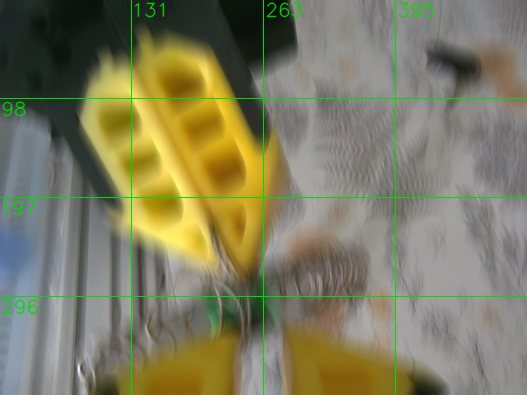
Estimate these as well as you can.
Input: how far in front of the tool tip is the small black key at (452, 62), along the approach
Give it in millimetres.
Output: Approx. 275 millimetres
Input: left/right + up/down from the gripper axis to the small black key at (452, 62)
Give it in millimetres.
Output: Right 181 millimetres and up 63 millimetres
